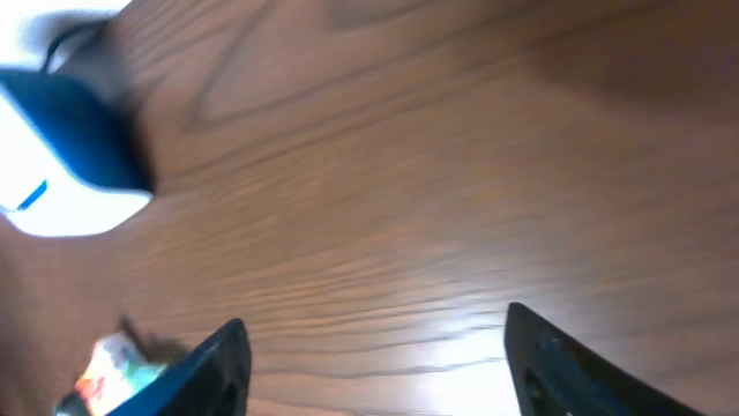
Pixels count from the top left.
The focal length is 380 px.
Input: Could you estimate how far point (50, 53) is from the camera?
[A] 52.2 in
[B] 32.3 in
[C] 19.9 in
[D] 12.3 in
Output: D
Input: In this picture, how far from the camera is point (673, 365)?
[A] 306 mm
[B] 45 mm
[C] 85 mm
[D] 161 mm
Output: D
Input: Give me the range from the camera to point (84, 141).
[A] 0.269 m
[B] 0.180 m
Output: A
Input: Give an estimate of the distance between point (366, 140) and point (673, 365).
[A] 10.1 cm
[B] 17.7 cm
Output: B
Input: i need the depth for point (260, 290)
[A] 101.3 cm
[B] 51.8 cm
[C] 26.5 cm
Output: C
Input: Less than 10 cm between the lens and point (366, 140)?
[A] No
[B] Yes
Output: A
